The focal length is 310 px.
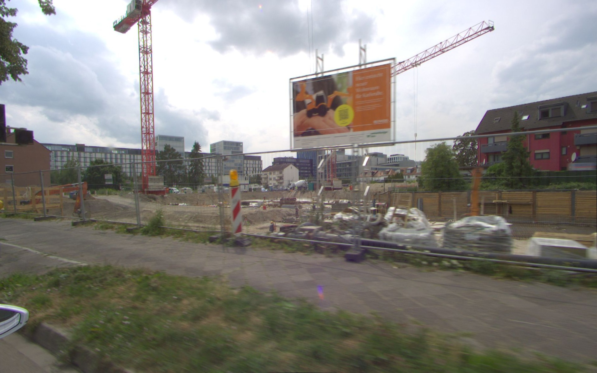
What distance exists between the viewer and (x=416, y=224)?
867cm

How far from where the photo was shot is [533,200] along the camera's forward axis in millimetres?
31646

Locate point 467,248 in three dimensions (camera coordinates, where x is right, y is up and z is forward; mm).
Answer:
(3240, -1050, 5871)

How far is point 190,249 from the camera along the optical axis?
21.1 ft

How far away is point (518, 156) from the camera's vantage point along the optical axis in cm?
3369

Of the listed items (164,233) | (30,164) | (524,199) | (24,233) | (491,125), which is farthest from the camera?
(30,164)

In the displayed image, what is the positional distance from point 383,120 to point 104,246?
7.32m

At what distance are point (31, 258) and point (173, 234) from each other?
2902mm

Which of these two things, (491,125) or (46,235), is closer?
(46,235)

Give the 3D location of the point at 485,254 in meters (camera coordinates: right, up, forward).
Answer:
(3.49, -1.11, 5.72)

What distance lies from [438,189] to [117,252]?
125 feet

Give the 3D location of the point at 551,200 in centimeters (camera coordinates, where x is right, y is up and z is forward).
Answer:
(2560, -86, 3090)

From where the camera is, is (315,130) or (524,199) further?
(524,199)

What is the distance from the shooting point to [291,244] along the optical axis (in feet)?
21.6

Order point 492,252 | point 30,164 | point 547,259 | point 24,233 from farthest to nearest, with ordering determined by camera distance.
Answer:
1. point 30,164
2. point 24,233
3. point 492,252
4. point 547,259

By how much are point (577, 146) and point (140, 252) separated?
54.1 m

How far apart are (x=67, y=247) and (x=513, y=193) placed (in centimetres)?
3808

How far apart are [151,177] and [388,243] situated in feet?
239

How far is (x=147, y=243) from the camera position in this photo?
23.9 ft

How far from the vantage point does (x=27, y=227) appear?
10.4 meters

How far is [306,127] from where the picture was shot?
29.4 feet

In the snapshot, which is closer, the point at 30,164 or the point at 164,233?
the point at 164,233

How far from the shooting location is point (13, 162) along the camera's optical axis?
6043 centimetres
